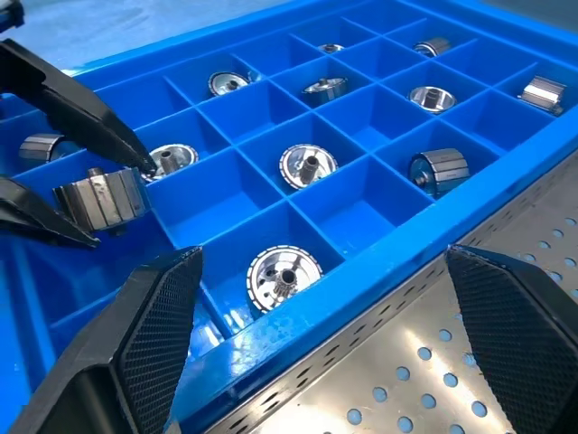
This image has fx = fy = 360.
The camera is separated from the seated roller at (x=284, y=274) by 16.7 cm.
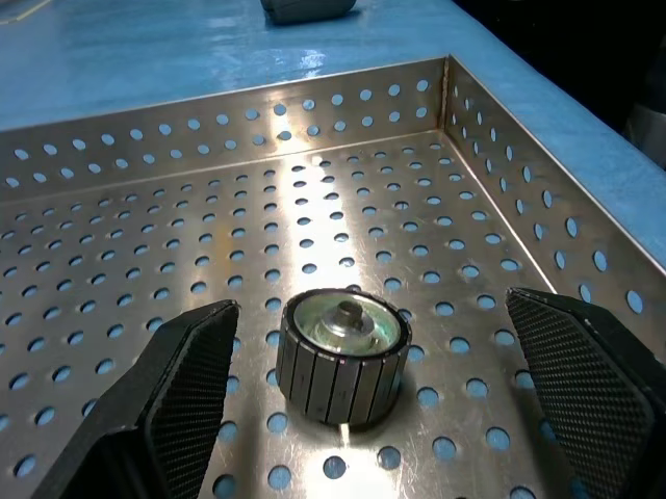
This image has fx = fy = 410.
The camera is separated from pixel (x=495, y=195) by 18.4 cm.
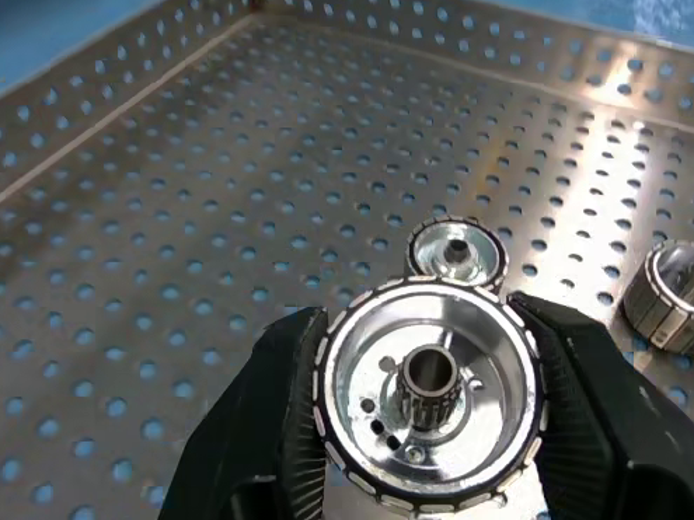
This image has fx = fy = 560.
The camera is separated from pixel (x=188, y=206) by 26.2 cm.
